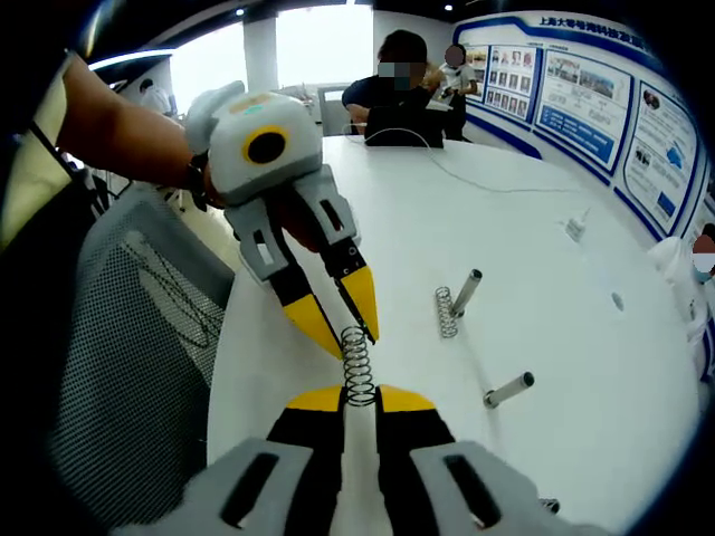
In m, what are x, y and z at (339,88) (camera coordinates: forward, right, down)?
(1.105, -0.137, -1.151)

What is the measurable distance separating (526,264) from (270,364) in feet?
1.122

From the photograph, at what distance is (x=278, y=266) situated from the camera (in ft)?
0.472

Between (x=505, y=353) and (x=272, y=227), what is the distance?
9.28 inches

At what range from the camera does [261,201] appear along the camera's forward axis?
15.1cm

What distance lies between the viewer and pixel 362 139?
0.625 meters

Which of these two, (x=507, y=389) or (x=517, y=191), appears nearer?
(x=507, y=389)

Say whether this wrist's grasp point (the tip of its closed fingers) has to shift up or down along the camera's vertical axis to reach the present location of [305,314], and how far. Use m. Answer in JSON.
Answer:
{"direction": "up", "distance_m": 0.038}

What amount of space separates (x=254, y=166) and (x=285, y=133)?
0.092 feet

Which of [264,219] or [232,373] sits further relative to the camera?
[232,373]

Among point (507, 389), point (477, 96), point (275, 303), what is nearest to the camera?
point (507, 389)

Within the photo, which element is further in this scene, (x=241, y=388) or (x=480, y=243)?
(x=480, y=243)

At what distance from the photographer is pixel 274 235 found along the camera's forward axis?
0.150 metres

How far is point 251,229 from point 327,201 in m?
0.056

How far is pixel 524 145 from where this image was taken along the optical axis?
205.2cm

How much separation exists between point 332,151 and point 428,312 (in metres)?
0.506

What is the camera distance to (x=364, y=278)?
152mm

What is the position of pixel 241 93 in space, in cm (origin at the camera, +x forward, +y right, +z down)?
(10.6, -8.0, -12.2)

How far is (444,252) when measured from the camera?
0.286 metres

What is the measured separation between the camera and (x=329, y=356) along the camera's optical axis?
0.196m

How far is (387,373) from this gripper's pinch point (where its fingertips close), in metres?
0.066

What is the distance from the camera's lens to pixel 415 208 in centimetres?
35.4

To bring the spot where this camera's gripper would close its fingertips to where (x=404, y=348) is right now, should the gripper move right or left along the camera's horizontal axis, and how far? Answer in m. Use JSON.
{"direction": "right", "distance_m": 0.035}

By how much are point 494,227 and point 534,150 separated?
2.778 meters

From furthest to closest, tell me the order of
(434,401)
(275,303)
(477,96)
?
(477,96) → (275,303) → (434,401)

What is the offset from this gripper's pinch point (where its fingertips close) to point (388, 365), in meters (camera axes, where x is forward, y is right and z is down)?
(0.065, 0.019, 0.015)

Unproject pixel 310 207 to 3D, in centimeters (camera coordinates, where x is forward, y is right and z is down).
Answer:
(15.4, -3.5, -4.7)
